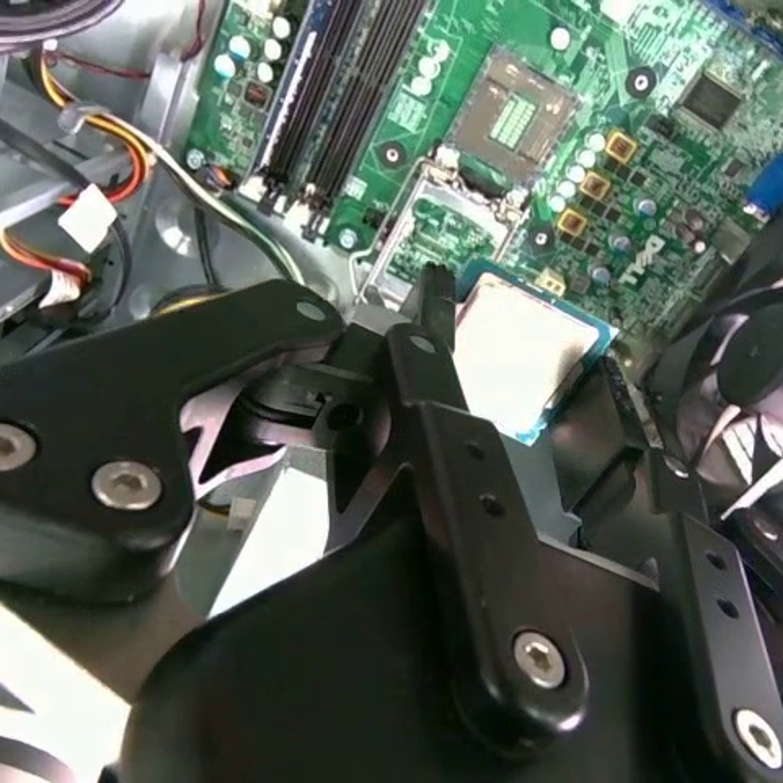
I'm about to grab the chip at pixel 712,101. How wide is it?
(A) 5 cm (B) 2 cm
(B) 2 cm
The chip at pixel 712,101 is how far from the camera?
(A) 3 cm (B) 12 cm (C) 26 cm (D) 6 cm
(C) 26 cm
